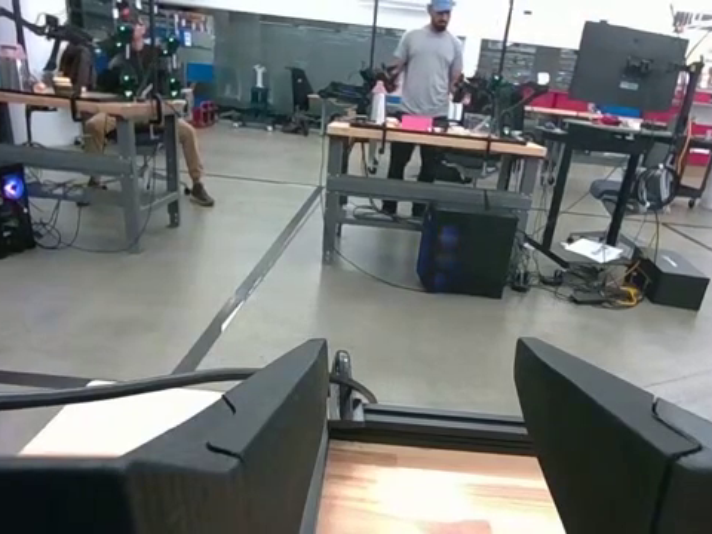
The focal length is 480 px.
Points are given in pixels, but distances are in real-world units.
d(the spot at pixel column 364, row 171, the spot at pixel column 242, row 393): 282 cm
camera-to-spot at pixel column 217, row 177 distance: 455 cm
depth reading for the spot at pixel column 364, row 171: 284 cm
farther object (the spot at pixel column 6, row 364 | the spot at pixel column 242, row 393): the spot at pixel column 6, row 364
